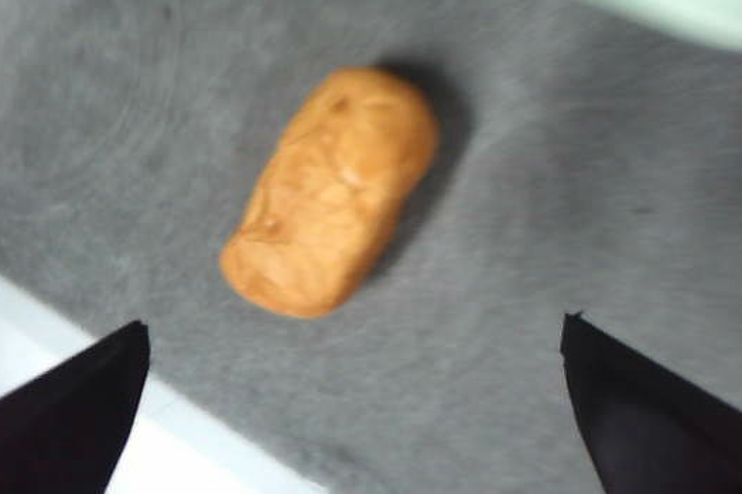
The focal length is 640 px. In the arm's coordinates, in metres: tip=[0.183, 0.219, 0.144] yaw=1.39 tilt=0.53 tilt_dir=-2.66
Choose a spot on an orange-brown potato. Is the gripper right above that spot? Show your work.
Orange-brown potato: at (354, 150)
Where the gripper would land: (465, 281)
Offset right in the picture ≈ -0.027 m
Offset up in the picture ≈ 0.045 m
Picture right, in the arm's axes = (cos(yaw), sin(yaw)) = (cos(1.39), sin(1.39)) = (0.180, 0.984)
Picture up, in the arm's axes = (-sin(yaw), cos(yaw)) = (-0.984, 0.180)
Move = offset right × picture right + offset up × picture up = -0.027 × (0.180, 0.984) + 0.045 × (-0.984, 0.180) = (-0.049, -0.018) m
New position = tip + move = (0.183, 0.219) + (-0.049, -0.018) = (0.134, 0.201) m
Distance to move = √((-0.049)² + (-0.018)²) = 0.052 m
Lined up (within 0.02 m)? 0.052 ≥ 0.02, so no
